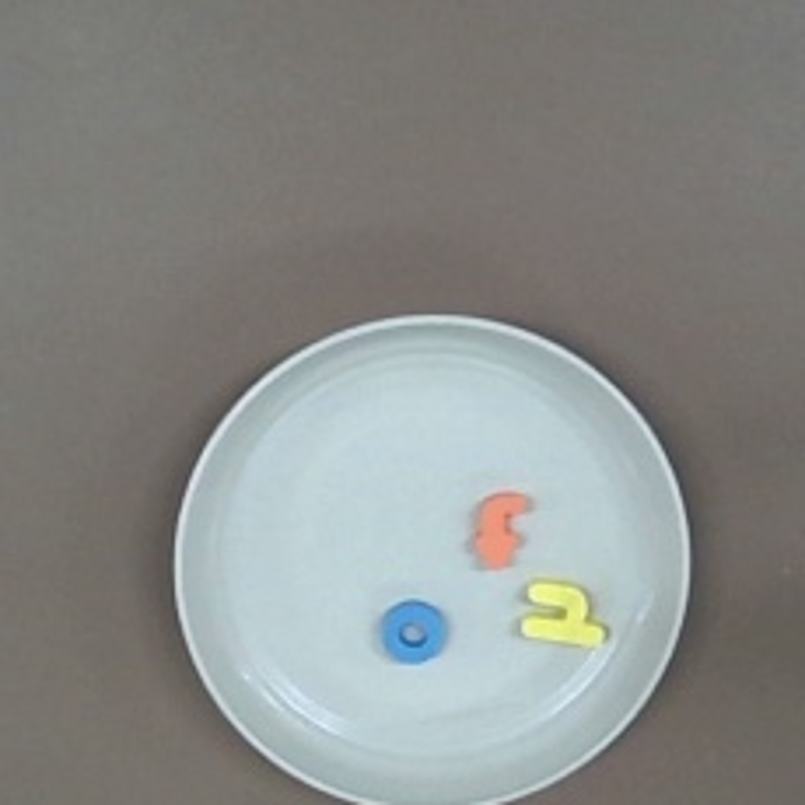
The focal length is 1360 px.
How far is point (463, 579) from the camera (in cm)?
54.3
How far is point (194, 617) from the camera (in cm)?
52.4
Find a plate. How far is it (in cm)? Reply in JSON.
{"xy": [432, 551], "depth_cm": 54.0}
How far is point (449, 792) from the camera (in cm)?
54.7
